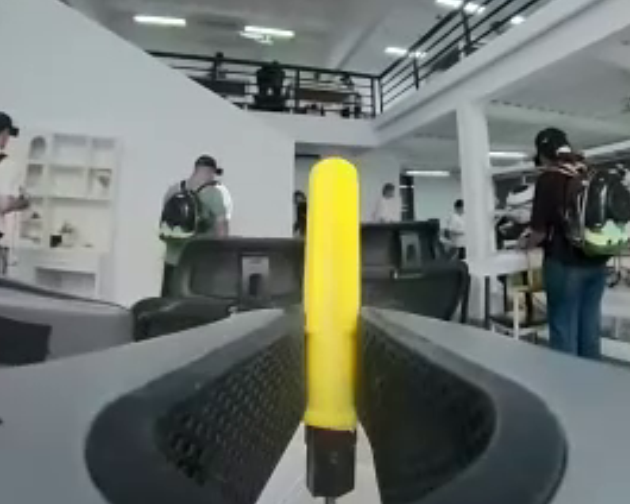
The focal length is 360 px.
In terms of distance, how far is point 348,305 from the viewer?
0.12 meters

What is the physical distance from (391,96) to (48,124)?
490.4 centimetres

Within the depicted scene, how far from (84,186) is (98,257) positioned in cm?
73.3

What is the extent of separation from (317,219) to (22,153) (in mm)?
4271

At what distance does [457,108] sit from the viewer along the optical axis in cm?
347.5

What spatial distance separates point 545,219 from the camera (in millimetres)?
1673

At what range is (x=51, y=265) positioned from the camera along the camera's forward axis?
3.11 meters

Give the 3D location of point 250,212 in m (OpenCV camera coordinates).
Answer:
(-0.675, -0.395, 3.765)

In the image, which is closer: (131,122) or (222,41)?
(131,122)

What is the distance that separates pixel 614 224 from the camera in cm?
139.1

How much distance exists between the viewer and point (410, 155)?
568.2 centimetres

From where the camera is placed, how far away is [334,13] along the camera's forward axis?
5702mm

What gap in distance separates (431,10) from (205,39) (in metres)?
4.50

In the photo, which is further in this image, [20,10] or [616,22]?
[20,10]

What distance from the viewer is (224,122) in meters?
3.62

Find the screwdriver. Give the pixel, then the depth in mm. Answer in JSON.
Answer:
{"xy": [331, 298], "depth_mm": 117}

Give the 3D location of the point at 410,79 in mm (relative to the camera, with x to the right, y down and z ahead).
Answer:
(1426, -2504, 4756)

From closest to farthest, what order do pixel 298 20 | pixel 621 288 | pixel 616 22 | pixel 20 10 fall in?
pixel 616 22, pixel 621 288, pixel 20 10, pixel 298 20
